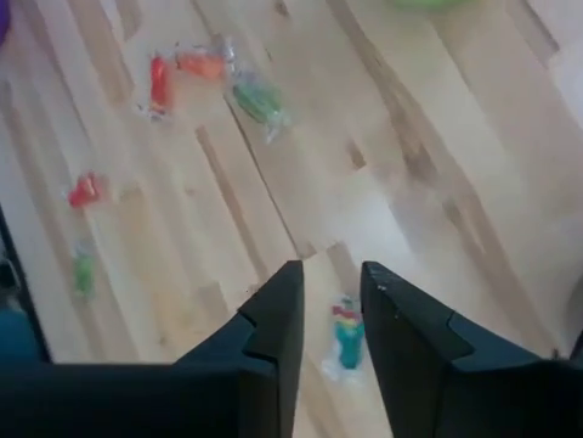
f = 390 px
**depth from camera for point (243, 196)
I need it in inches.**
14.0

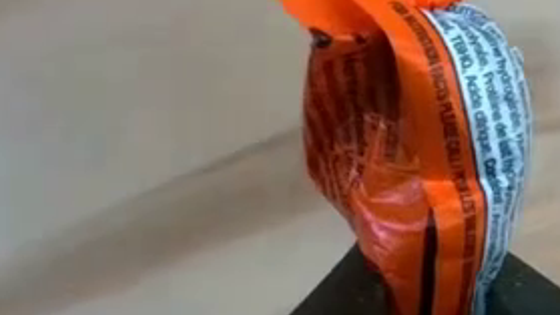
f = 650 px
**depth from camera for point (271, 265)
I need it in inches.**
6.4

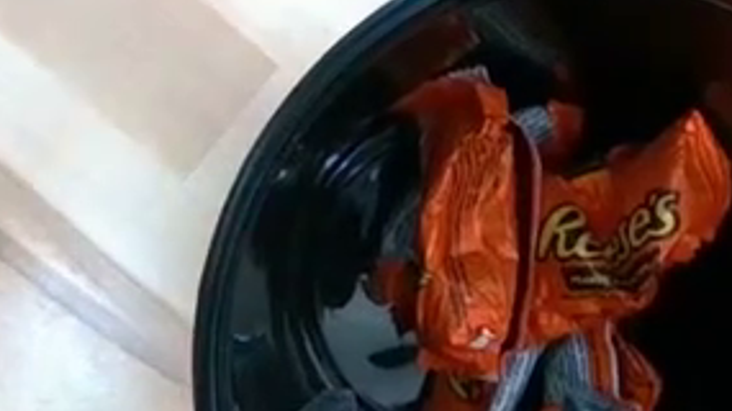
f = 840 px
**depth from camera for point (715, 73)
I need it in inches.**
7.3

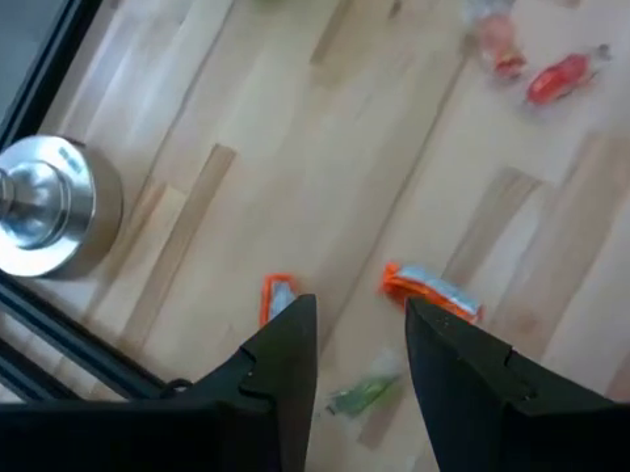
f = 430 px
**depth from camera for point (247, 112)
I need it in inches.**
14.5

